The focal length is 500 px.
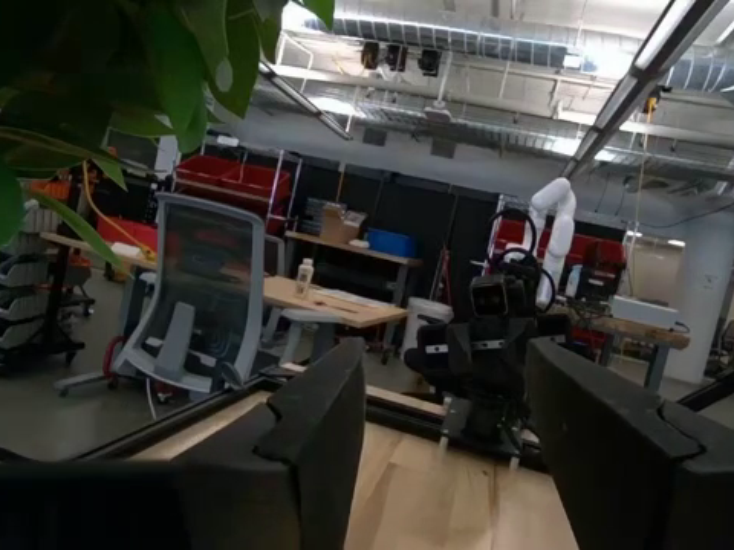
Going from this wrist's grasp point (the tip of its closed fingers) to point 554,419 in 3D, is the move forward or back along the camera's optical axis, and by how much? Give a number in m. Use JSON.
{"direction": "back", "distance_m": 0.020}

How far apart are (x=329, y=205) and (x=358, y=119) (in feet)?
4.420

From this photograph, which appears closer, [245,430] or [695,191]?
[245,430]

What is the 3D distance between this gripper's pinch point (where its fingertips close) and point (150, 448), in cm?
55.3

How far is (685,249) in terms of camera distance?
4.892 meters

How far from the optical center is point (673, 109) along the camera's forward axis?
3.997 meters

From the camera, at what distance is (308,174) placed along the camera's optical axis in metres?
4.994

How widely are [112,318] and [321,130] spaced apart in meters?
2.949

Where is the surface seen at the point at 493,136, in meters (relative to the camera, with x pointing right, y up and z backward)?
(1.336, 1.460, -5.147)

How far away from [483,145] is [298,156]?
2.014 m

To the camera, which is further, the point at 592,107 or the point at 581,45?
the point at 592,107

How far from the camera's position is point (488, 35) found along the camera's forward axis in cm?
356.9

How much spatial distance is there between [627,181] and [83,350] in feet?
16.796

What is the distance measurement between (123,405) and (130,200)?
1.199 metres

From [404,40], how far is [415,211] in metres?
1.511

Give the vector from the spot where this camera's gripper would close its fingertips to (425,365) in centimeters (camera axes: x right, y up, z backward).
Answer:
(5.9, -9.8, -53.1)

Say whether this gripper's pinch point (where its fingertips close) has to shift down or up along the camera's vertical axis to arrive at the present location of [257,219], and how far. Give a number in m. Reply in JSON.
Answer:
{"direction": "up", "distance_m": 0.213}

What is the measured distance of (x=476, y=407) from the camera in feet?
2.521

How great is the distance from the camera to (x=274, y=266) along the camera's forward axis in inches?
120.60

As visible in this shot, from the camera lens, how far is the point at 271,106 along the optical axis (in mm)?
5689

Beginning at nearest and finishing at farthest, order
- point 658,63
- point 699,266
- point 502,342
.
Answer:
1. point 502,342
2. point 658,63
3. point 699,266

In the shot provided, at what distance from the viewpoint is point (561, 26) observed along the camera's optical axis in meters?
3.414

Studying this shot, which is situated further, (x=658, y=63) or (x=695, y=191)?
(x=695, y=191)

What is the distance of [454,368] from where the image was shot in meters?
0.594

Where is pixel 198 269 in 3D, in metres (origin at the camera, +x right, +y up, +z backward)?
(-0.617, 0.019, -1.866)

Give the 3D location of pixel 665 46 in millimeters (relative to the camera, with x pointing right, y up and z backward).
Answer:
(1671, 1279, -2638)

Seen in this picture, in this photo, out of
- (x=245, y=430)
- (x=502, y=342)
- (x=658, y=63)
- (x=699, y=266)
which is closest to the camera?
(x=245, y=430)
